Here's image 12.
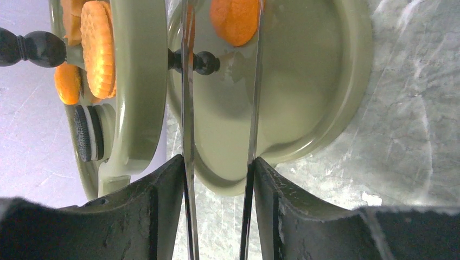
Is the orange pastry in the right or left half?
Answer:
left
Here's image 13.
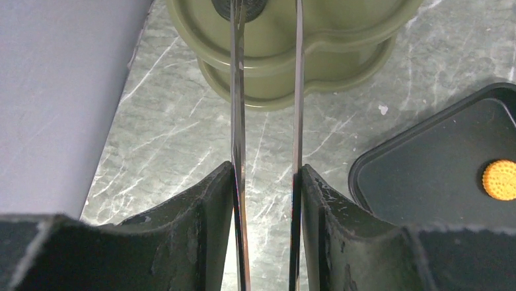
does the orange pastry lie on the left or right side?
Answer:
right
